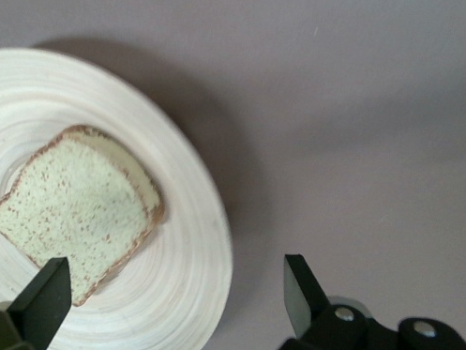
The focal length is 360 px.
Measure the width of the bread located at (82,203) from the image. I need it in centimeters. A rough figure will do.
That'd be about 11 centimeters.
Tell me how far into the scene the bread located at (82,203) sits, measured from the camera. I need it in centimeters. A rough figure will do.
28 centimeters from the camera.
